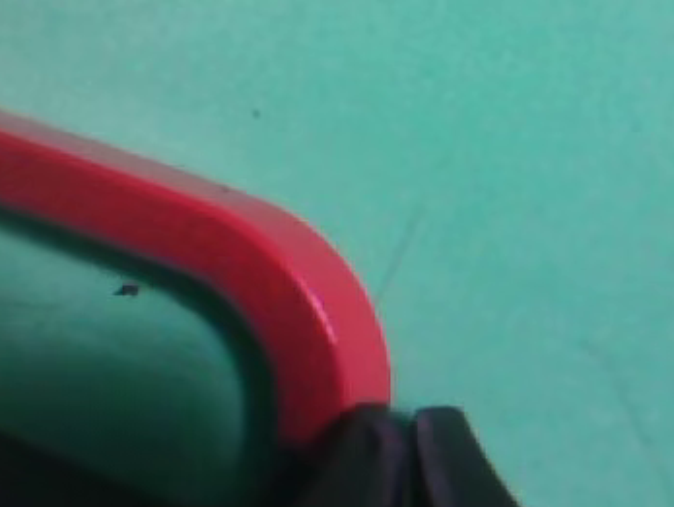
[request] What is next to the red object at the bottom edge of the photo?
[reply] Dark tips that look like the gripper's fingers are next to the red object.
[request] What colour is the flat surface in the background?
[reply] Bluish green
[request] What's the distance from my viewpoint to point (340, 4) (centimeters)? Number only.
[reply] 12.0
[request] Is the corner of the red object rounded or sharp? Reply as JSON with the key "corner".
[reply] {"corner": "rounded"}
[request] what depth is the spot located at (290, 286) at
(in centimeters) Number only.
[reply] 11.4
